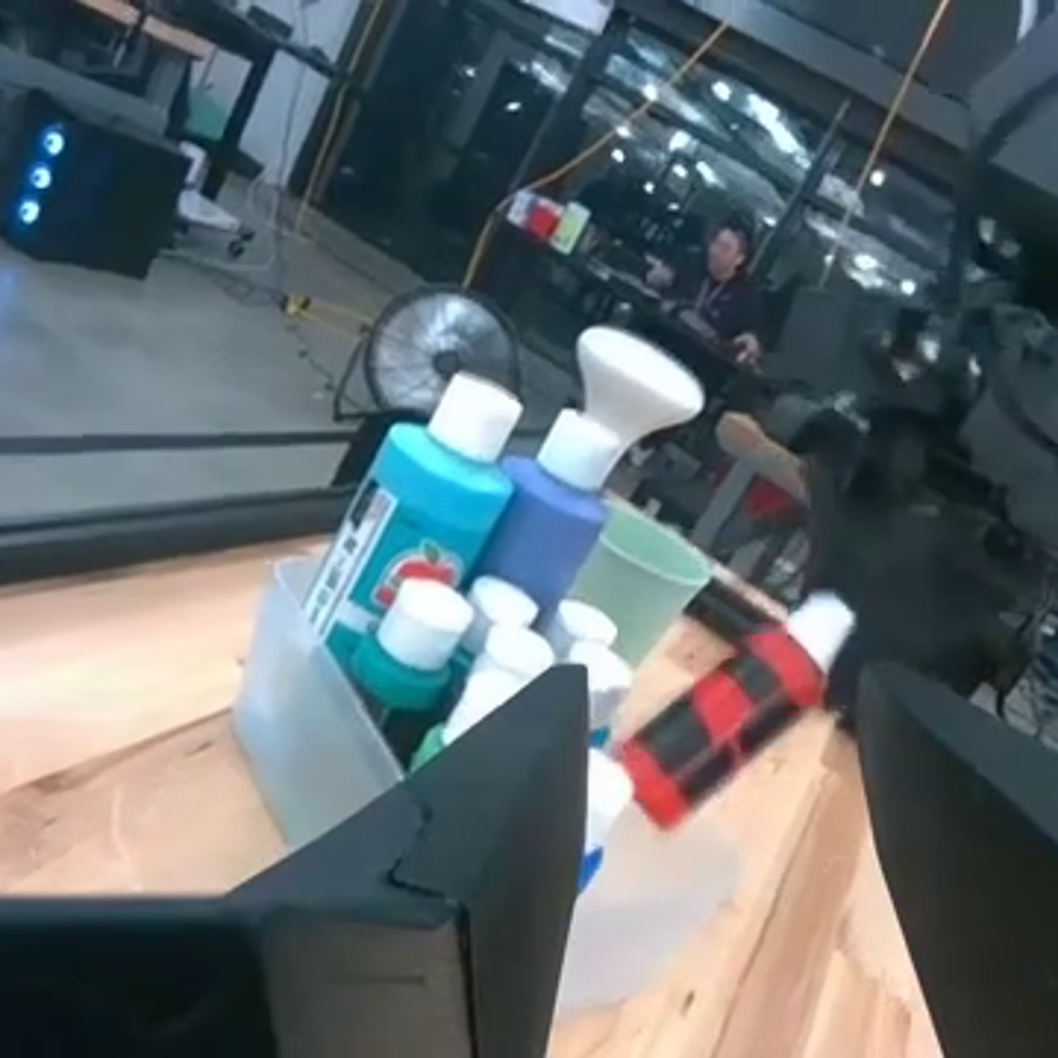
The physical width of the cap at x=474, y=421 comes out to 2.8 cm.
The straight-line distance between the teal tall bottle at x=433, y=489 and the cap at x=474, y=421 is 2.8 cm.
